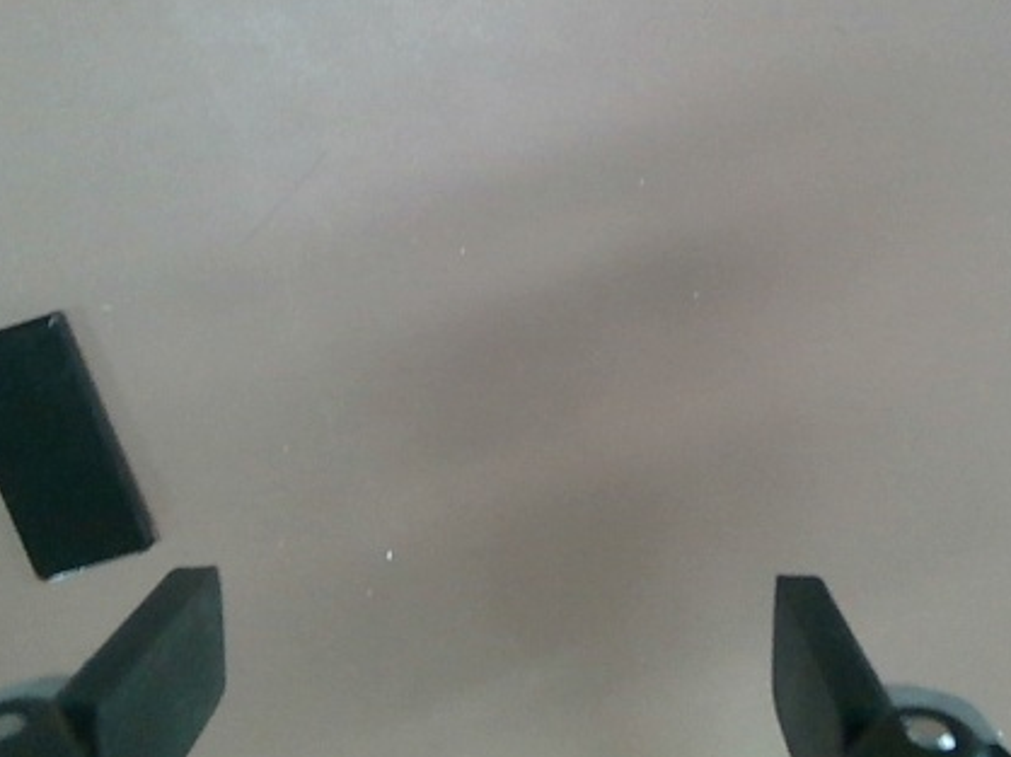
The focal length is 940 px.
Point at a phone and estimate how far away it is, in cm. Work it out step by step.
Location: (47, 441)
Endpoints: (0, 329), (100, 562)
Size in pixels = sqrt((100 - 0)^2 + (562 - 329)^2) = 254 px
Actual size ≈ 15.7 cm
Depth = focal length * actual size / size in pixels = 940 * 15.7 / 254 = 58.1 cm
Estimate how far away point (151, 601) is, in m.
0.14
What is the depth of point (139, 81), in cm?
53.4
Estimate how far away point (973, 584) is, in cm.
65.8
